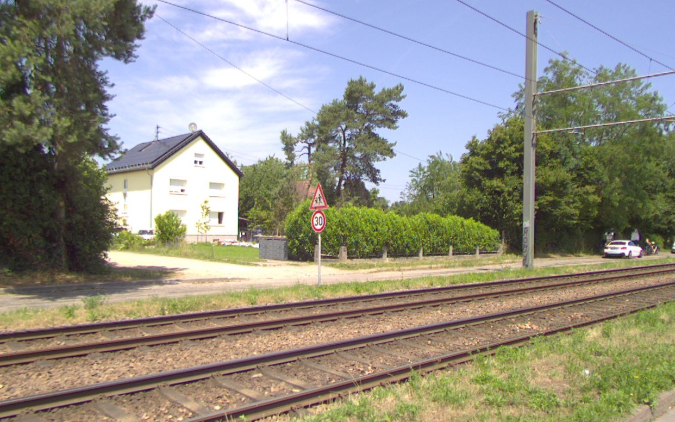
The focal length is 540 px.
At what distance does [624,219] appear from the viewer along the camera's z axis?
162ft

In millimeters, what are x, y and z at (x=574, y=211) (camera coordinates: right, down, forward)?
(17046, 48, 40673)

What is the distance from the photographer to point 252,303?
12261 millimetres

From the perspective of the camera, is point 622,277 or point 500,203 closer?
point 622,277

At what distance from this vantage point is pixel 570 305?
13.5 metres

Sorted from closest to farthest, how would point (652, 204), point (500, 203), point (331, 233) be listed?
point (331, 233) → point (500, 203) → point (652, 204)

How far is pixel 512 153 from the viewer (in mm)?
38501

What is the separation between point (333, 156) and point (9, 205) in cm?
3827

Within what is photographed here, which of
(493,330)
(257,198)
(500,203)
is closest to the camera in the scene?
(493,330)

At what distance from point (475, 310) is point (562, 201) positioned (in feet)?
97.5

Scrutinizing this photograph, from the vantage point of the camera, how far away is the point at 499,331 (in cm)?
1012

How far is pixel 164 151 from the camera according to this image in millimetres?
50696

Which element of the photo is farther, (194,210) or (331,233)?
(194,210)

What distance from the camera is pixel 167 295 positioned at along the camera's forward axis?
13879mm

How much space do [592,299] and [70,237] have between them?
15903 mm

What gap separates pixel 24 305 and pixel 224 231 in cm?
4389

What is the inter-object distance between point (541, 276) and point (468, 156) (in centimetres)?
2153

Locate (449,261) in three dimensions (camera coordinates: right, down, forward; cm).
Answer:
(609, 271, 3014)

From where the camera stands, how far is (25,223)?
636 inches

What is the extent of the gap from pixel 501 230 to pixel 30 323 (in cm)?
3308

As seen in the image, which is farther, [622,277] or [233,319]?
[622,277]

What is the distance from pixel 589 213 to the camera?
4742 centimetres

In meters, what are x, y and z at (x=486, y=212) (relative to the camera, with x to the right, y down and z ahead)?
(10.37, 0.15, 38.92)
